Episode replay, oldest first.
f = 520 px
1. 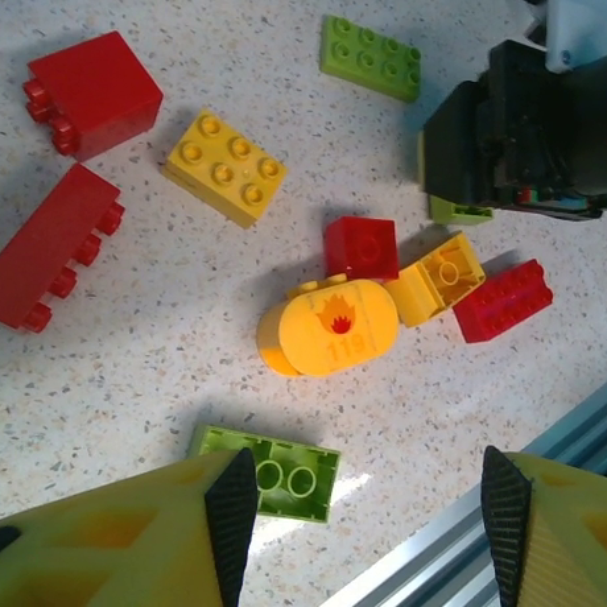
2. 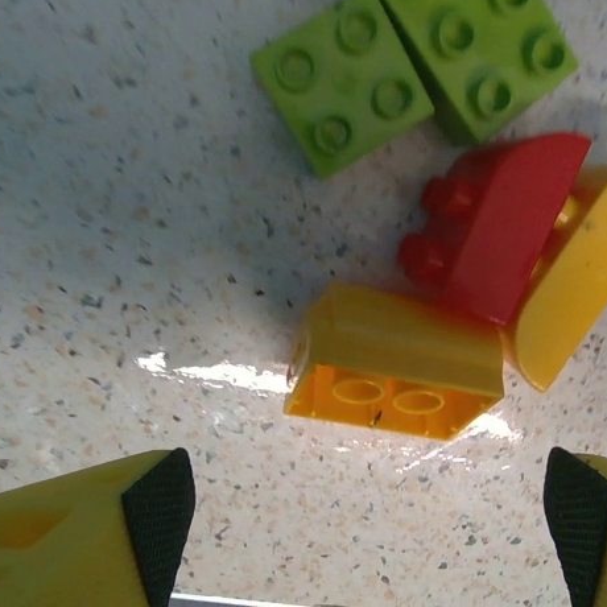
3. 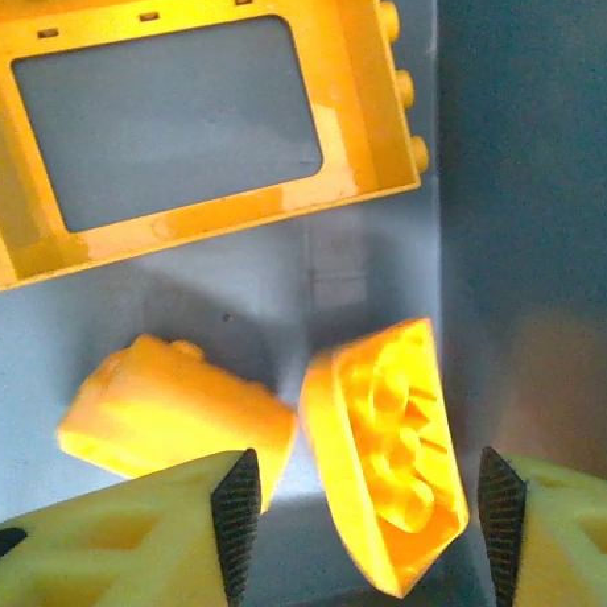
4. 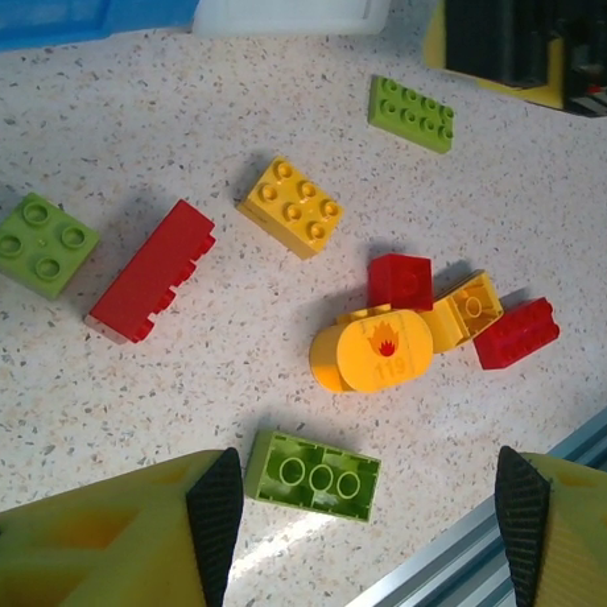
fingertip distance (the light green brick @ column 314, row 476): 17.7 cm
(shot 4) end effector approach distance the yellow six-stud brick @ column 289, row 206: 18.8 cm
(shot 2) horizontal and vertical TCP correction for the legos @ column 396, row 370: Right 0.6 cm and up 0.4 cm
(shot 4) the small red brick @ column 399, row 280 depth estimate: 29.7 cm
